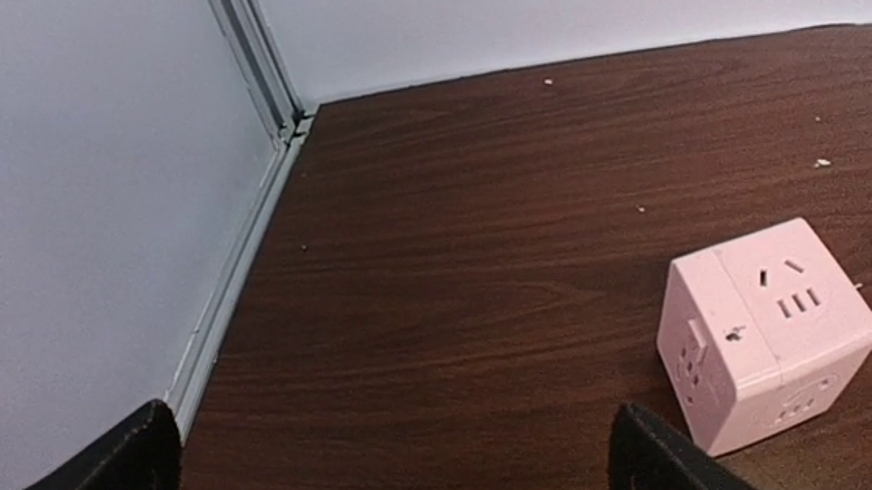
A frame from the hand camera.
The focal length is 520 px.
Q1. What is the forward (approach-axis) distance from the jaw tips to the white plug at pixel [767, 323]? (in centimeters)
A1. about 4 centimeters

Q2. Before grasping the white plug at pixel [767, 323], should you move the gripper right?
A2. yes

